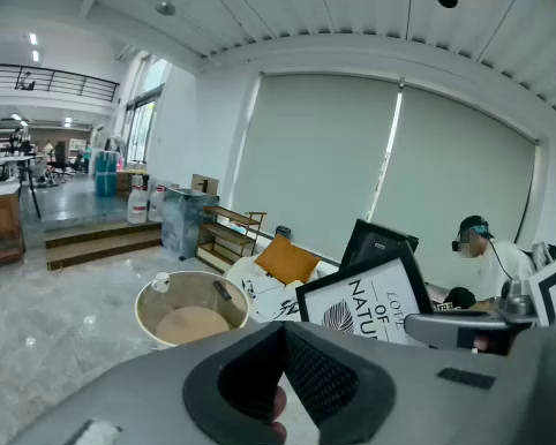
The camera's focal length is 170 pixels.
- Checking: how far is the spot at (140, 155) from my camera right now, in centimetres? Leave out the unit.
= 387.4
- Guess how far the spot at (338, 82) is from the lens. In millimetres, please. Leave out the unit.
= 1645
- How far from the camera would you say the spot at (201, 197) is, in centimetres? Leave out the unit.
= 193.5
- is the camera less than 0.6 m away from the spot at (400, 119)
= No
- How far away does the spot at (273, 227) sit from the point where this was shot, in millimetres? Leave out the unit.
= 2172
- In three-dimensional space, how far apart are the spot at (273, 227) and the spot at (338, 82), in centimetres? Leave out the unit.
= 189.2
